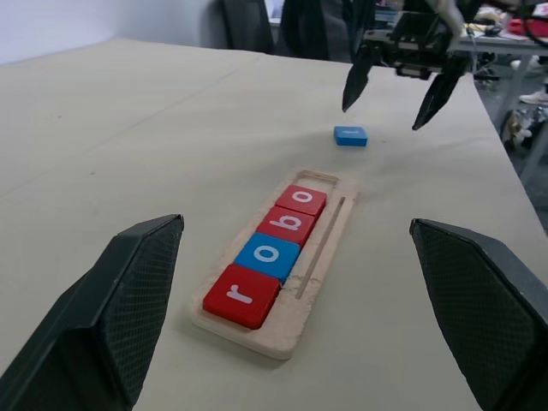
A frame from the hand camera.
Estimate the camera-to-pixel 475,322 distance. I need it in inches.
That's 2.8 inches.

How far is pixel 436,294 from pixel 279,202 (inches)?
About 6.9 inches.

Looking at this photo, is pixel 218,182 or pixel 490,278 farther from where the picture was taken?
Pixel 218,182 lies farther out.

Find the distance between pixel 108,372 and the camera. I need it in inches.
That's 2.4 inches.

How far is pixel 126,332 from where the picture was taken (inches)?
Maybe 2.6 inches.

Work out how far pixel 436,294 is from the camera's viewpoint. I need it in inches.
Roughly 3.5 inches.

